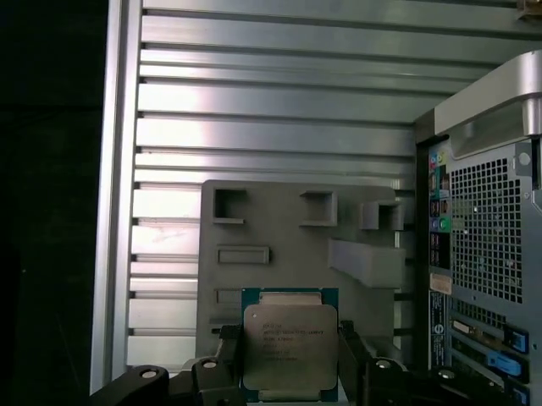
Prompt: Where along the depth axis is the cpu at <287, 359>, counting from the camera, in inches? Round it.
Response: Approximately 6 inches.

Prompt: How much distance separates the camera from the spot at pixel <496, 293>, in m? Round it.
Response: Approximately 0.27 metres.

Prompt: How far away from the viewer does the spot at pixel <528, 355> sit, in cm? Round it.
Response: Approximately 24 centimetres.

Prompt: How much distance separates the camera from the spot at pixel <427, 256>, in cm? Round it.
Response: Approximately 37 centimetres.

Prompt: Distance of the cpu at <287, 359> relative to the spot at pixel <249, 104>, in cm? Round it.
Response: Approximately 30 centimetres.

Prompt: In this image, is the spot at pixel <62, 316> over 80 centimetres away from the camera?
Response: Yes.

